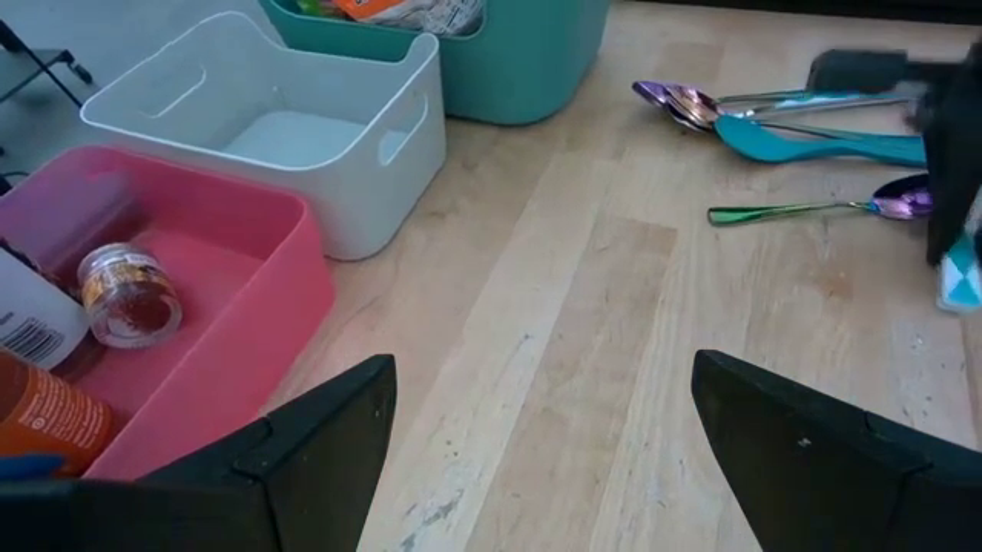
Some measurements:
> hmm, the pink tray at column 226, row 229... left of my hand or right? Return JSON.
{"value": "left"}
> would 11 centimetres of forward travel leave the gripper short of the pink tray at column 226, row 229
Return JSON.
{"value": true}
